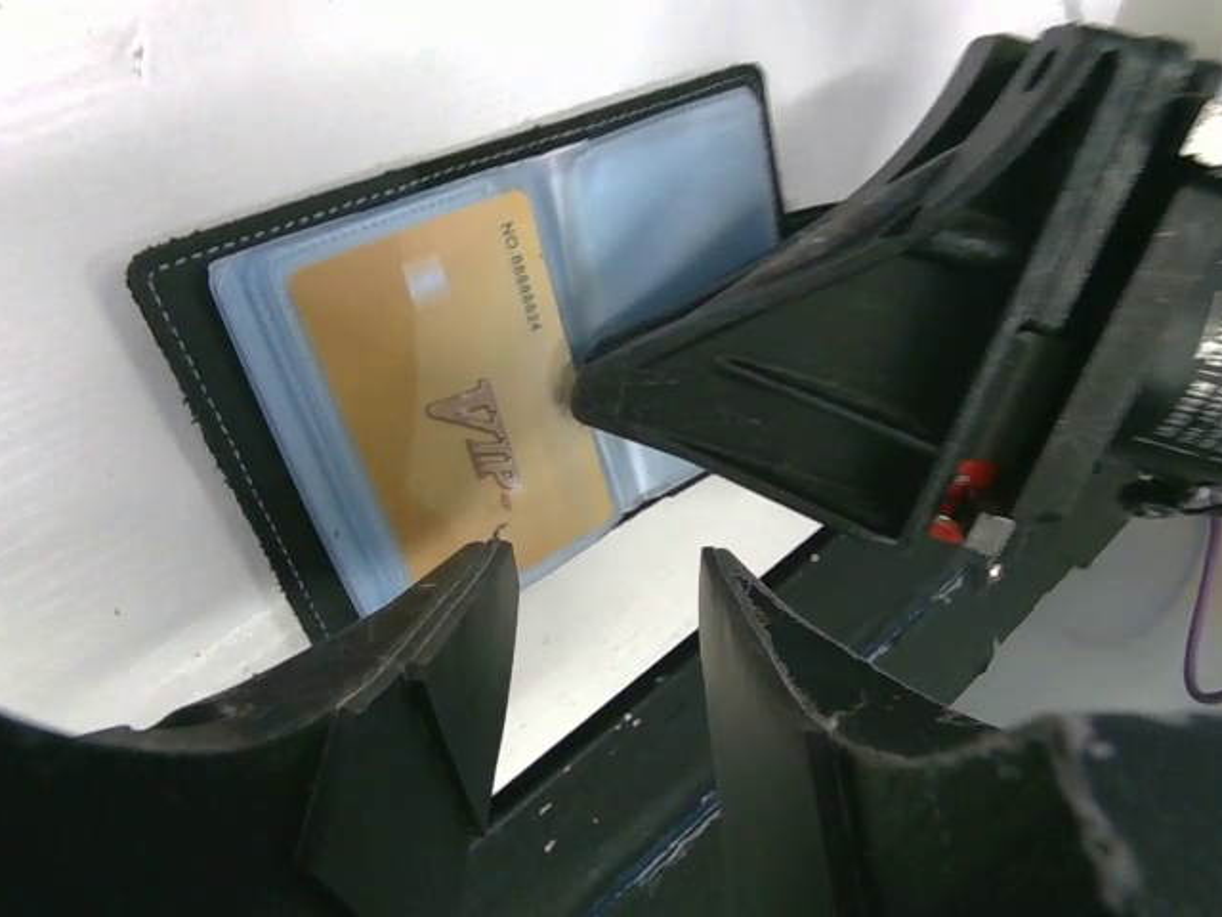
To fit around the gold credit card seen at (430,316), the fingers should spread 54 mm.
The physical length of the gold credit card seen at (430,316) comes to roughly 86 mm.
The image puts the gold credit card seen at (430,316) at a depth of 176 mm.
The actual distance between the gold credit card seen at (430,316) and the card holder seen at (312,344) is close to 25 mm.
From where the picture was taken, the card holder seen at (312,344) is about 164 mm away.
